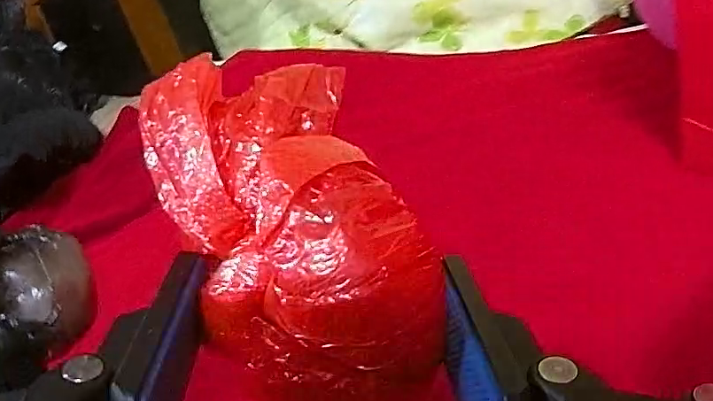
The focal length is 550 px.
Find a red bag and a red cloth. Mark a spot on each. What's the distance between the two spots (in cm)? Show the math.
Red bag: pixel (321, 292), depth ≈ 9.2 cm
Red cloth: pixel (537, 165), depth ≈ 43.7 cm
Difference across the image ≈ 18.9 cm
Depth difference = 43.7 - 9.2 = 34.5 cm
Distance = √(difference across the image² + depth difference²) = √(18.9² + 34.5²) = 39.3 cm
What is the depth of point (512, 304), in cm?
31.2
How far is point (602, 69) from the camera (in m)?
0.55
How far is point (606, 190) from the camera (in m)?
0.36
